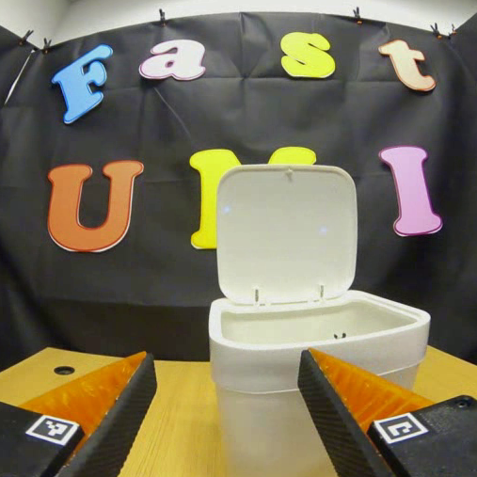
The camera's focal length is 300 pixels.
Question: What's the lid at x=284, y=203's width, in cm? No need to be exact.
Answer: I'd put it at 18 centimetres.

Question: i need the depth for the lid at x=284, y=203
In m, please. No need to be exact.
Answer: I'd estimate 0.36 metres.

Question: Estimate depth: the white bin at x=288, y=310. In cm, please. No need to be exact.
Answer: Somewhere near 35 centimetres.

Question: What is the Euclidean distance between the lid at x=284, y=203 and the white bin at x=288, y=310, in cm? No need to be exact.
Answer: My estimate is 15 centimetres.

